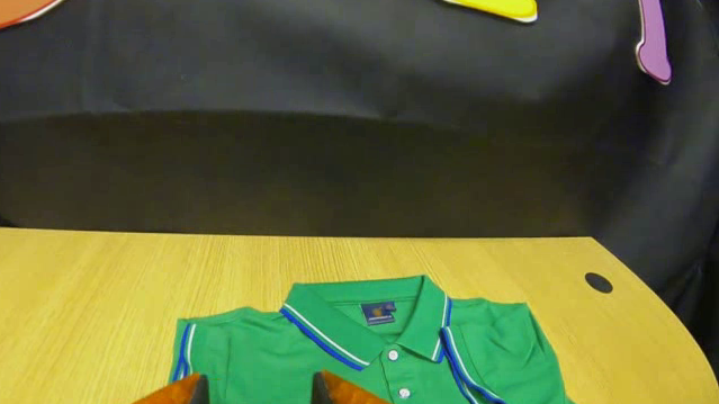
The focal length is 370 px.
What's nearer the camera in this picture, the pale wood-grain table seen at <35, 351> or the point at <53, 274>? pale wood-grain table seen at <35, 351>
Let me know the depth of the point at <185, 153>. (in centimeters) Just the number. 34.1
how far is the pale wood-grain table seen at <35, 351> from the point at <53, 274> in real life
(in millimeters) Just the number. 123
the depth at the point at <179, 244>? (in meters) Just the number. 0.361
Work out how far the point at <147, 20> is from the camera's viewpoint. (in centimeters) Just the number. 27.4
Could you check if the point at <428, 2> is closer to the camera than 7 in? No.
